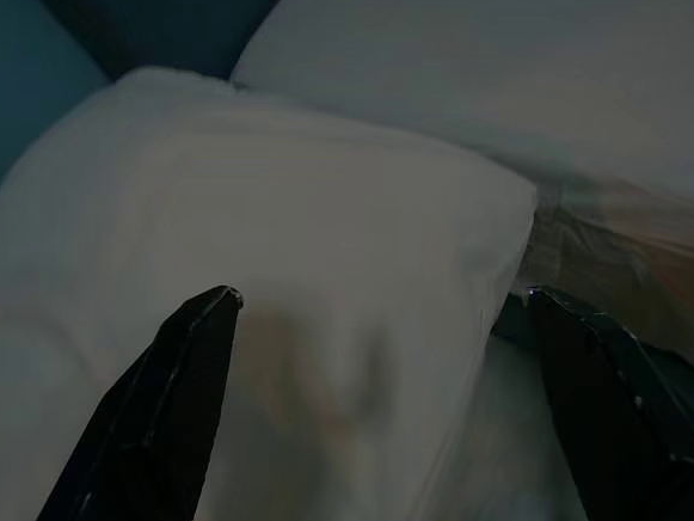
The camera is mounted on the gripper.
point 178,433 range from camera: 8.0 centimetres
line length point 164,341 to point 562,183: 43.4 centimetres
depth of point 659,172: 42.3 centimetres
